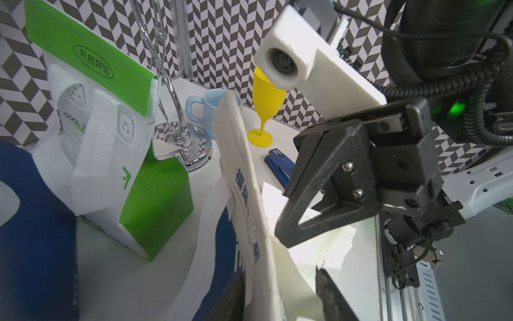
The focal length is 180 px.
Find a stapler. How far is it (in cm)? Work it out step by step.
Location: (278, 165)
Edge pixels: (272, 172), (290, 159)
Size in pixels = √((290 − 272)² + (172 − 159)²) = 22 px
Real size ≈ 5.3 cm
Distance from the camera = focal length × real size / size in pixels = 180 × 5.3 / 22 = 43.4 cm
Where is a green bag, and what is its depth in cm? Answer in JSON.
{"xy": [155, 199], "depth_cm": 22.9}
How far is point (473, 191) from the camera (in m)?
0.276
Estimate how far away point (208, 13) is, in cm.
52.2
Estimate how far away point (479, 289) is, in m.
0.394
